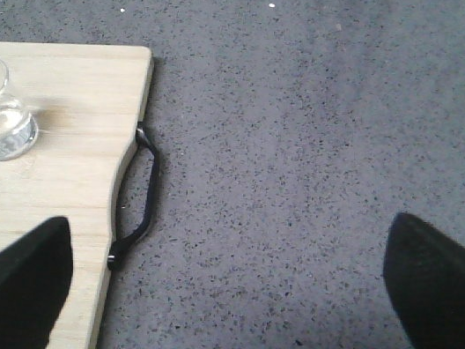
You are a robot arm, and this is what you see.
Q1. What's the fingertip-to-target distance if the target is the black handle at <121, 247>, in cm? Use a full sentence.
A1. The black handle at <121, 247> lies roughly 18.0 centimeters from the fingertips.

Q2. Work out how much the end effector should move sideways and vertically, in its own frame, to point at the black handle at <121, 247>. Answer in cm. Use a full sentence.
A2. Aligning the claw with the black handle at <121, 247> in the end effector's frame takes 7.2 centimeters left and 9.7 centimeters down.

